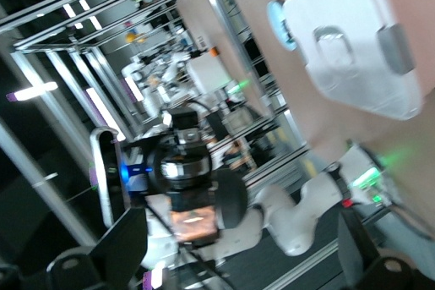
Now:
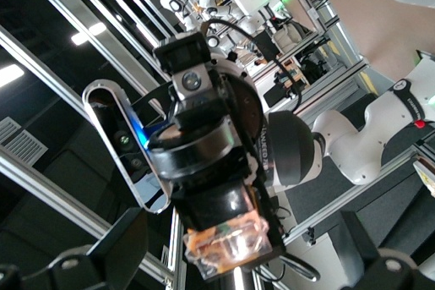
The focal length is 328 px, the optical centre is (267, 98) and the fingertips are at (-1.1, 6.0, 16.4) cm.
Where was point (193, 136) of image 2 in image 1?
[189, 160]
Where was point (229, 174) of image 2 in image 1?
[202, 183]
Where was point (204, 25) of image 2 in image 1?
[184, 103]
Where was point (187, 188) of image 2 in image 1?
[180, 187]
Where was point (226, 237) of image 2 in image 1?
[192, 220]
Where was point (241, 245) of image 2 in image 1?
[199, 227]
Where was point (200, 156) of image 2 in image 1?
[190, 171]
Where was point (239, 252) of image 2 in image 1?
[197, 230]
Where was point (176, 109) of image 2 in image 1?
[178, 147]
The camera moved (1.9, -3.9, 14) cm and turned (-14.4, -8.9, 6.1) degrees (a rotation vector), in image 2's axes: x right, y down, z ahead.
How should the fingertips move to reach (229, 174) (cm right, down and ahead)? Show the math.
Match in image 1: (202, 183)
Lens distortion: small
Without the rotation = (202, 183) rotated by (14.4, 8.9, -6.1) degrees = (260, 101)
Parallax in y = 101 - 174 = -73 px
Pixels from centre = 101 - 98 = 3 px
Depth = (focal length * move down - pixels from centre * move ahead) / parallax = (328 * (-3.9) - 3 * 14) / (-73) = (-1279.2 - 42) / (-73) = -1321.2 / (-73) = 18.1 cm
Right of the camera = (x - centre x) * depth / focal length = (229 - 267) * 18.1 / 328 = -2.1 cm
Down from the camera = (y - centre y) * depth / focal length = (174 - 98) * 18.1 / 328 = 4.2 cm
From the fingertips = (right, down, depth) - fingertips = (-2.1, 4.2, 18.1) - (-1.1, 6.0, 16.4) = (-1.0, -1.8, 1.7) cm
Would the fingertips close on that exact spot? no
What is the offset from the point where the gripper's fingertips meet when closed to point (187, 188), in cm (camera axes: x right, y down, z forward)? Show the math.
Match in image 1: (180, 187)
Lens distortion: small
Without the rotation = (180, 187) rotated by (14.4, 8.9, -6.1) degrees = (240, 107)
Parallax in y = 107 - 188 = -81 px
Pixels from centre = 107 - 98 = 9 px
Depth = (focal length * move down - pixels from centre * move ahead) / parallax = (328 * (-3.9) - 9 * 14) / (-81) = (-1279.2 - 126) / (-81) = -1405.2 / (-81) = 17.3 cm
Right of the camera = (x - centre x) * depth / focal length = (187 - 267) * 17.3 / 328 = -4.2 cm
Down from the camera = (y - centre y) * depth / focal length = (188 - 98) * 17.3 / 328 = 4.7 cm
From the fingertips = (right, down, depth) - fingertips = (-4.2, 4.7, 17.3) - (-1.1, 6.0, 16.4) = (-3.1, -1.3, 0.9) cm
Would the fingertips close on that exact spot? maybe
